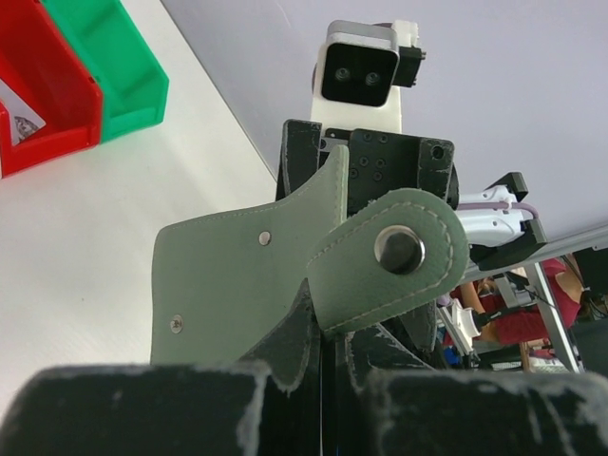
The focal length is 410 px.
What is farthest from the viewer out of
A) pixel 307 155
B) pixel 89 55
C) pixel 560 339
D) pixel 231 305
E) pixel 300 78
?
pixel 560 339

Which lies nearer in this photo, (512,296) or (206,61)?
(206,61)

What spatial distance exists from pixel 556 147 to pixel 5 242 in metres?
0.850

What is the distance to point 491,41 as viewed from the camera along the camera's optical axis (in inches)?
27.21

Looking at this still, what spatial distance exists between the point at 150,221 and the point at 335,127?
38.5 cm

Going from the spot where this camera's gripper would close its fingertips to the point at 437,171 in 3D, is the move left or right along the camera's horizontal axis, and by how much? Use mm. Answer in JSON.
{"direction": "right", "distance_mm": 66}

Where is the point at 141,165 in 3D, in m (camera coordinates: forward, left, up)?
(0.583, 0.223, 0.086)

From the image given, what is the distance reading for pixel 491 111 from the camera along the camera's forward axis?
747 mm

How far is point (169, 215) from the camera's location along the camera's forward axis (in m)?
0.595

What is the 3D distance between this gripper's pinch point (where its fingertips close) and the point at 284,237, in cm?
3.2

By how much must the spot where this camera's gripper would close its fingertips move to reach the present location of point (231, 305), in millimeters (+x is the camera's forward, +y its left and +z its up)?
(40, 42, -16)

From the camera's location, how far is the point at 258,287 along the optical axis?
0.591 ft

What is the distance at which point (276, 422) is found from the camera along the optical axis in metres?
0.043

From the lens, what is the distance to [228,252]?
196mm

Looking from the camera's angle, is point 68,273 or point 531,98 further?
point 531,98

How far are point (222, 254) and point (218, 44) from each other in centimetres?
76.2

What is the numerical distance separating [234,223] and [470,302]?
1.613 meters

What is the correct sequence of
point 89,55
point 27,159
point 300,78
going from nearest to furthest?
1. point 27,159
2. point 89,55
3. point 300,78

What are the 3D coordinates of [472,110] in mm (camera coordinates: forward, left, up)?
(757, -320, 223)

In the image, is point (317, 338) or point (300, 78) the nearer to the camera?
point (317, 338)

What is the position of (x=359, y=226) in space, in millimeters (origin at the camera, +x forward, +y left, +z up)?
(102, -14, 0)

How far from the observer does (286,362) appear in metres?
0.075

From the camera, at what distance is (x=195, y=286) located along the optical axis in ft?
0.675

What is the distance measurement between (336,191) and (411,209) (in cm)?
4.9

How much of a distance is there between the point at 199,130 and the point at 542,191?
669 mm

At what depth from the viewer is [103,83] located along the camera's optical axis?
0.580m

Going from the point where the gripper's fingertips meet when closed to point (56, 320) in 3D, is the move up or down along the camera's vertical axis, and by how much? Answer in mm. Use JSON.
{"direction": "down", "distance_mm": 73}
